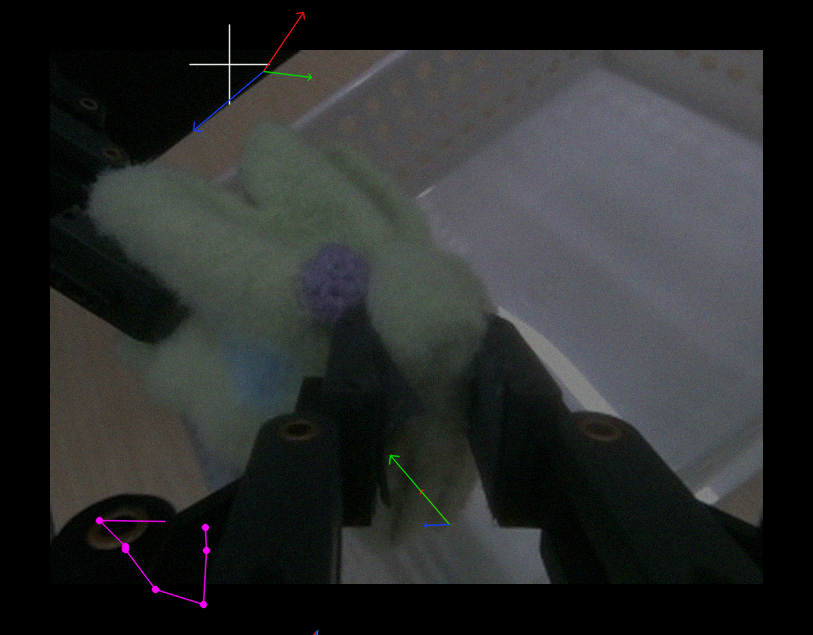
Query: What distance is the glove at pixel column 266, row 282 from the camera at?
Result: 88 millimetres
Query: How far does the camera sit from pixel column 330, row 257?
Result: 89 millimetres
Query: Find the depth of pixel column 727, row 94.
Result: 256 millimetres
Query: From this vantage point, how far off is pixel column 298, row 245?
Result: 95 millimetres
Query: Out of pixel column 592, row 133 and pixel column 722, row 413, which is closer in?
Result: pixel column 722, row 413
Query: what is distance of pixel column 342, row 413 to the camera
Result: 71 millimetres
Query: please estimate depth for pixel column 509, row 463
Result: 76 millimetres
